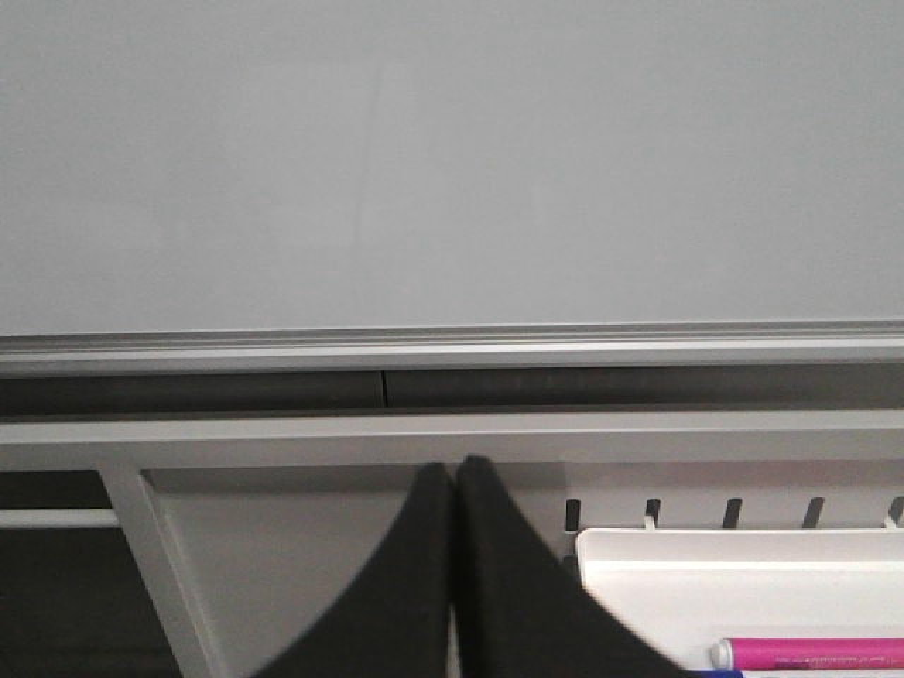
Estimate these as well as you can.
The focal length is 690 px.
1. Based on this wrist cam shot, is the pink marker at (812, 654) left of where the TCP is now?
nope
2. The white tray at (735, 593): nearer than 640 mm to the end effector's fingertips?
yep
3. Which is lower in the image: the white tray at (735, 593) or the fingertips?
the white tray at (735, 593)
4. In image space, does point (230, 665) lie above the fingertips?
nope
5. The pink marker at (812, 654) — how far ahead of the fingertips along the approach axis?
~0.136 m
